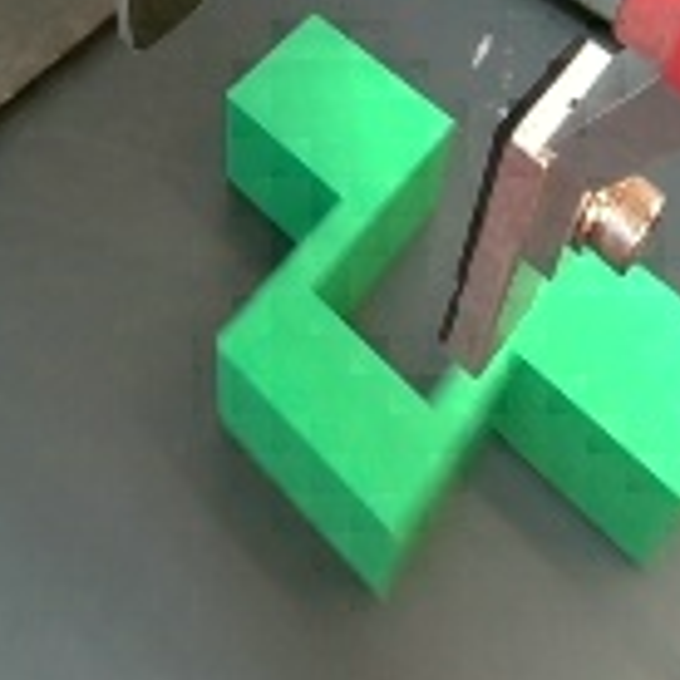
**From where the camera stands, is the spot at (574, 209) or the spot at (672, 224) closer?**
the spot at (574, 209)

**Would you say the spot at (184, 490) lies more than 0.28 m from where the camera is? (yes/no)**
no

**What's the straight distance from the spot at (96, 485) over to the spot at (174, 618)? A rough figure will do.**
Roughly 0.04 m.

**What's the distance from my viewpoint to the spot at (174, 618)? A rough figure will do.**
I'd estimate 0.20 m.

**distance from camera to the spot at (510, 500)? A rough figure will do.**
Roughly 0.23 m.

